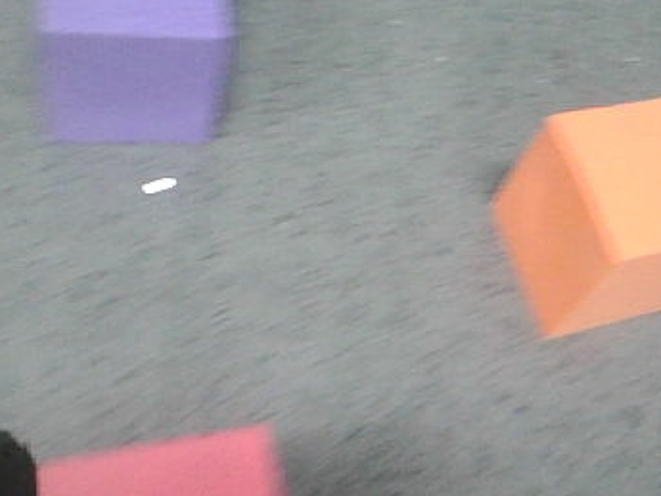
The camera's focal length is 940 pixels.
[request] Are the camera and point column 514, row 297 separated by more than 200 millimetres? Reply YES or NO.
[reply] YES
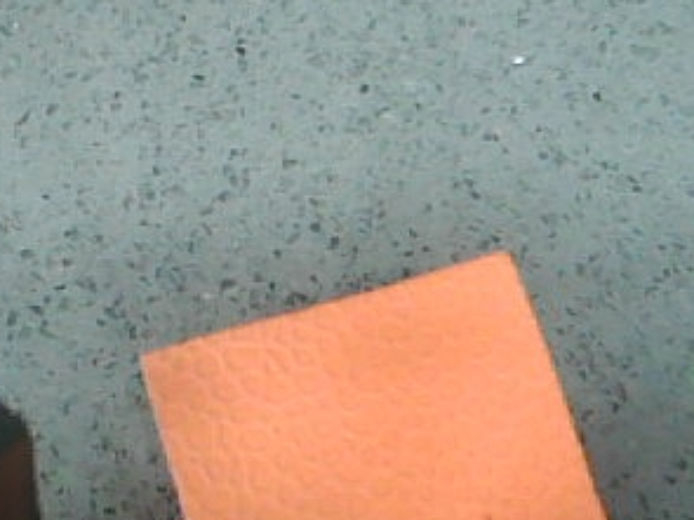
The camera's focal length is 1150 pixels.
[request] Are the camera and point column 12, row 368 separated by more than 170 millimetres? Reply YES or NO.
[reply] YES
